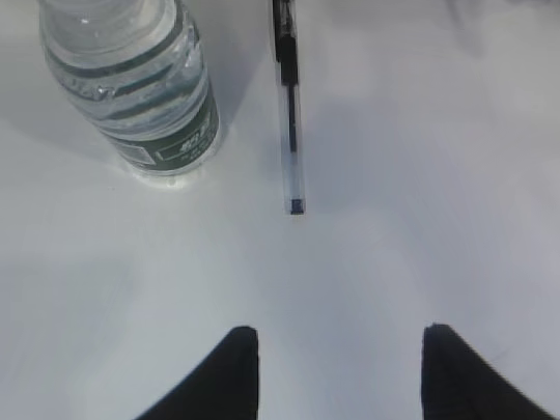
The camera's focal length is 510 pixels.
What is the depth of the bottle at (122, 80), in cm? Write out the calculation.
Real span ~ 5.4 cm
Endpoints: (66, 95), (203, 61)
Span in pixels = sqrt((203 - 66)**2 + (95 - 61)**2) = 141 px
Distance from the camera = focal length * real span / span in pixels = 510 * 5.4 / 141 = 19.5 cm
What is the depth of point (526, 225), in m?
0.339
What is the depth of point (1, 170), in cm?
29.4
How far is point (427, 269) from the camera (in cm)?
32.5
